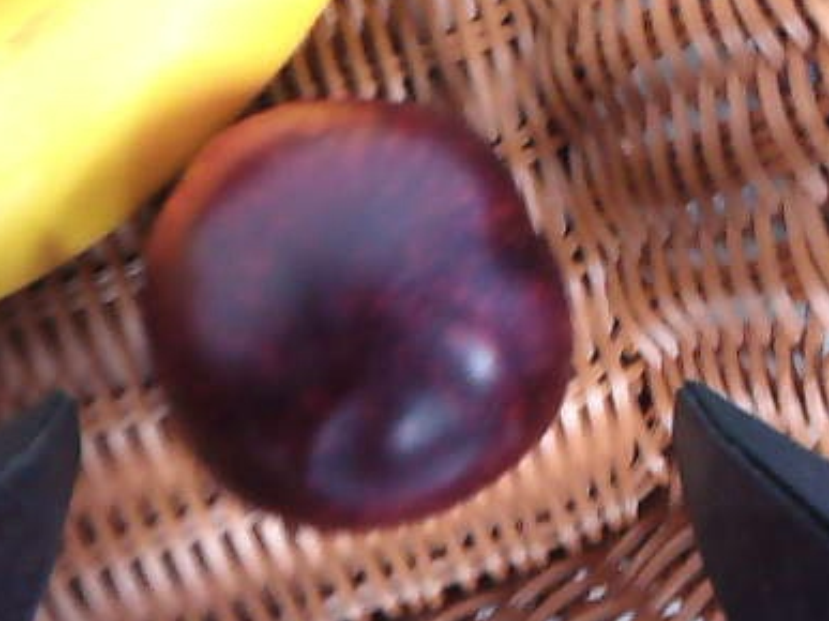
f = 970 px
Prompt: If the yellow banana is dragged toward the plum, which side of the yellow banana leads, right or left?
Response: right

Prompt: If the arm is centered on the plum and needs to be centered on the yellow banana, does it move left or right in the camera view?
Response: left

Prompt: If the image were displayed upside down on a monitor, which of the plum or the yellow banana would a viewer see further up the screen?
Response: the plum

